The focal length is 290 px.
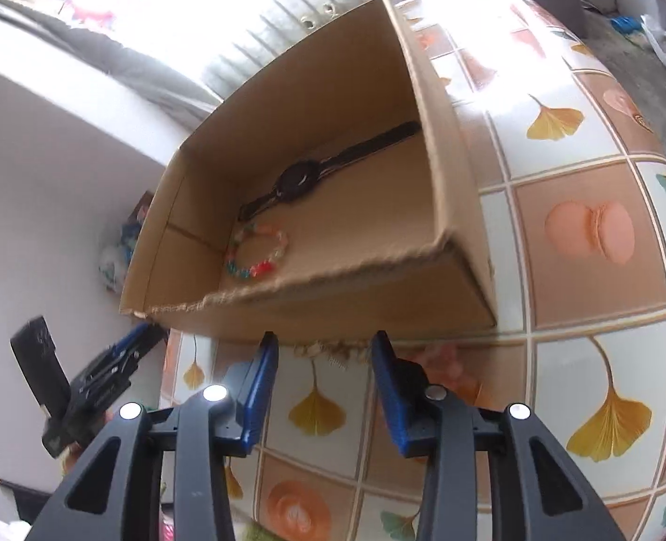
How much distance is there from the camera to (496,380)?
0.137 metres

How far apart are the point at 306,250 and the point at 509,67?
0.271 m

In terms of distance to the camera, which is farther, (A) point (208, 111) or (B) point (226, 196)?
(A) point (208, 111)

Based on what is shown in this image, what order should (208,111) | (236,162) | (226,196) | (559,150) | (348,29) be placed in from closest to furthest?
(559,150)
(348,29)
(236,162)
(226,196)
(208,111)

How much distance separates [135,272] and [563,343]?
35.5cm

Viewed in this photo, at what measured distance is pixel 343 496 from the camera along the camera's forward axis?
0.160m

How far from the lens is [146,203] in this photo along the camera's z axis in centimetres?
98.7

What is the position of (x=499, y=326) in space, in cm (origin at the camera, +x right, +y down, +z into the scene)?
(9.7, 3.3, 14.6)

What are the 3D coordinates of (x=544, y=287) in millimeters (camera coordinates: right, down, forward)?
(123, 10, 136)

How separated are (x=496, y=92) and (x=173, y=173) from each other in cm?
35.0

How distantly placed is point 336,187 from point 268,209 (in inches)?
3.68

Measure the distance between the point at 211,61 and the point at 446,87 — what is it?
2.217m

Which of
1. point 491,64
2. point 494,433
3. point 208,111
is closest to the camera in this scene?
point 494,433

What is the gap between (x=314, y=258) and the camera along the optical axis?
0.250 m

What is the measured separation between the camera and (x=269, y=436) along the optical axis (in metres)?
0.216

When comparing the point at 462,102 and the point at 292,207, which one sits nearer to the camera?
the point at 462,102

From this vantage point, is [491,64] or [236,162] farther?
[236,162]

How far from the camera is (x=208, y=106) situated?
1016 mm

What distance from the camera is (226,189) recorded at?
13.82 inches

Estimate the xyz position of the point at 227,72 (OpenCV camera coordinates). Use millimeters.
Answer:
(-800, -1523, 1738)

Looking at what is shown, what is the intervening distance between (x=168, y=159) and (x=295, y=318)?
3.449ft

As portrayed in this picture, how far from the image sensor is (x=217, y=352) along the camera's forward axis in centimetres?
29.5

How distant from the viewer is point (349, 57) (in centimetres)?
19.1
